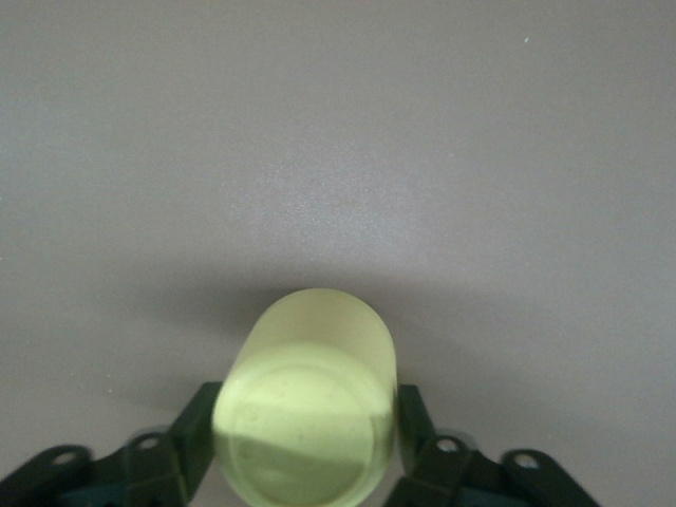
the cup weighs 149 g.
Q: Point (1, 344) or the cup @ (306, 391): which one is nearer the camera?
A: cup @ (306, 391)
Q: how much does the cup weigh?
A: 149 g
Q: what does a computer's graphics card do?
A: it processes and renders the images shown on the screen.
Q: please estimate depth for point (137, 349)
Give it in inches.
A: 8.1
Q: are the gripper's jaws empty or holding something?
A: holding something
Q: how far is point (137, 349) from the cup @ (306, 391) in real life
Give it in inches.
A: 4.9
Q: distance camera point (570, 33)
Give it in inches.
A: 8.0
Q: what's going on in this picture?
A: a black two-fingered gripper is holding a pale yellow-green cup over a plain grey surface.
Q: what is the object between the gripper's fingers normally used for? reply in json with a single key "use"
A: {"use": "holding drinks"}
